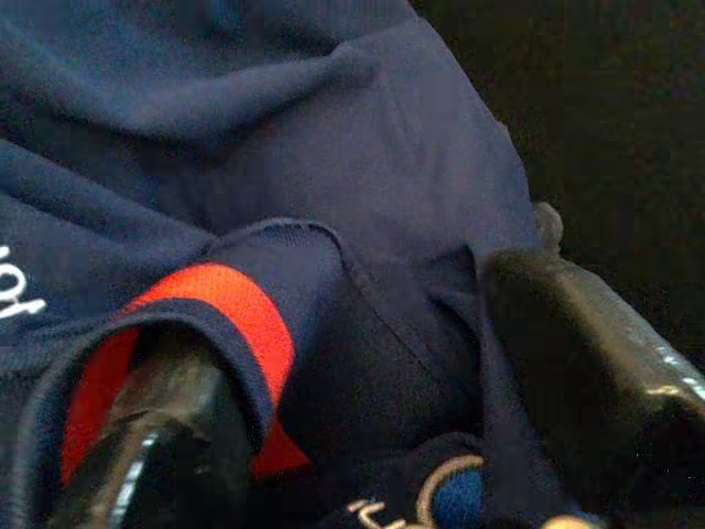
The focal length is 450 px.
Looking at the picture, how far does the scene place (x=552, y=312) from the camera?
0.070m

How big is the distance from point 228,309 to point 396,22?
0.134m

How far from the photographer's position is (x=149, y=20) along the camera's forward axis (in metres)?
0.116

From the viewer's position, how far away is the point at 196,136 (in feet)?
0.383

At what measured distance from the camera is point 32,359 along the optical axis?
0.252 ft

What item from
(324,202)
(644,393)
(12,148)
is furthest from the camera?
(324,202)

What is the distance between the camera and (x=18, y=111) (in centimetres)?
10.1

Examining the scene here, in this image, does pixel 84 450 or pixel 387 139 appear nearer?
pixel 84 450

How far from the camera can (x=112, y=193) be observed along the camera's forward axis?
0.336 feet

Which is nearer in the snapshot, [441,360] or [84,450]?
[84,450]

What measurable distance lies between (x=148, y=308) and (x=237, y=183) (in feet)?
0.235

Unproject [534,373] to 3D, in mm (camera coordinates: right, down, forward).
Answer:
(31, 20, 76)

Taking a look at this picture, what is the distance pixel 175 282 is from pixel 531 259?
60 mm

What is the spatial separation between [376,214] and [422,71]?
0.061 m

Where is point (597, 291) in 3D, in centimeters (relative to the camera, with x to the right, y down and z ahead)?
(3.7, 0.5, 6.7)

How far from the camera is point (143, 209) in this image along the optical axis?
104mm

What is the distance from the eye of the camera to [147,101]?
0.112 m

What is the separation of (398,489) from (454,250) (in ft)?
0.214

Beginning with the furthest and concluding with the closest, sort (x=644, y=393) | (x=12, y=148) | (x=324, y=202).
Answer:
(x=324, y=202) → (x=12, y=148) → (x=644, y=393)

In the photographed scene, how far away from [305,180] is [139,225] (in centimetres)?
4.8

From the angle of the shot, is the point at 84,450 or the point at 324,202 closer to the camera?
the point at 84,450

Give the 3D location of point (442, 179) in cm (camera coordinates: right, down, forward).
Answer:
(2.8, -2.5, 13.9)

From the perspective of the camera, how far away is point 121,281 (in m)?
0.093
